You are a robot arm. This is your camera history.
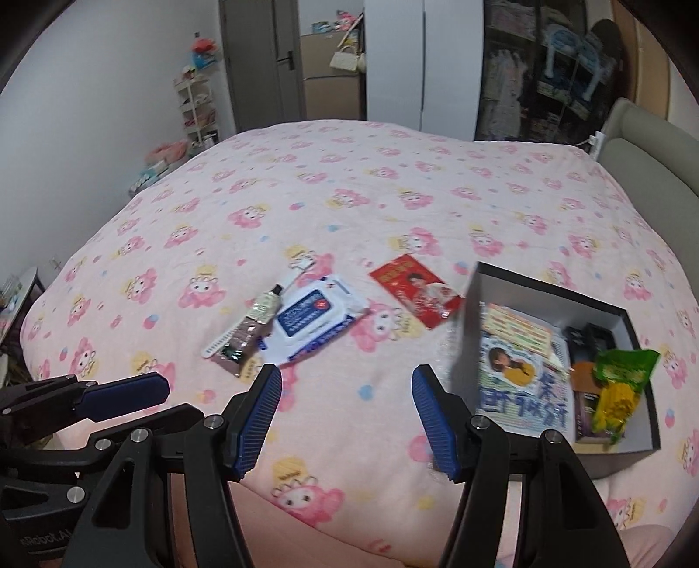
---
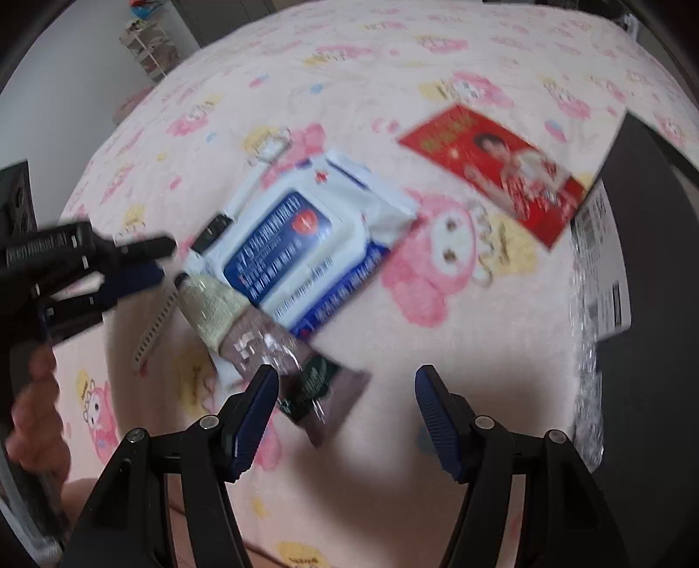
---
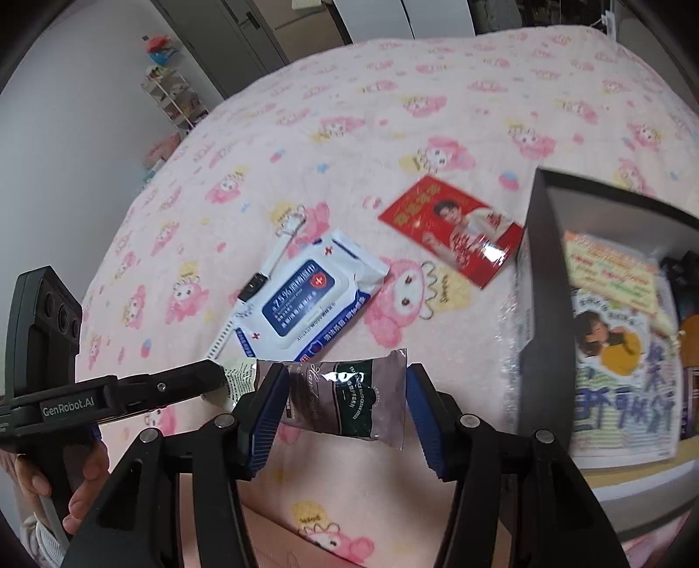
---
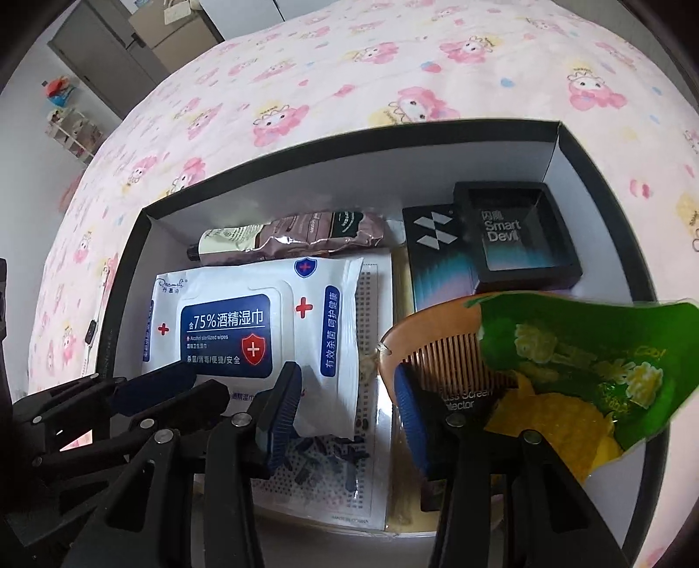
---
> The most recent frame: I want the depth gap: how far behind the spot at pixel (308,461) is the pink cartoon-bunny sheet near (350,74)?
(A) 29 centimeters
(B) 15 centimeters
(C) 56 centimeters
(B) 15 centimeters
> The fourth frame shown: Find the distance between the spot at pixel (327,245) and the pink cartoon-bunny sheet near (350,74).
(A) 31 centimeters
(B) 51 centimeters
(A) 31 centimeters
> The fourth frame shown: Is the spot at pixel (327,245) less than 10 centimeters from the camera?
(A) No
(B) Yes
(A) No
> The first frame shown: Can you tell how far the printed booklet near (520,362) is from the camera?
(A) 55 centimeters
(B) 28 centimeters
(B) 28 centimeters
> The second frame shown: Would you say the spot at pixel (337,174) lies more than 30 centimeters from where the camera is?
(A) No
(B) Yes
(A) No
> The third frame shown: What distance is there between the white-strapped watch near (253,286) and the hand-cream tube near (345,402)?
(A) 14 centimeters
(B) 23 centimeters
(B) 23 centimeters
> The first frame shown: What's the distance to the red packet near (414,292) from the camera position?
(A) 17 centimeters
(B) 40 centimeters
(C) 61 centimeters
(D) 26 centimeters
(B) 40 centimeters
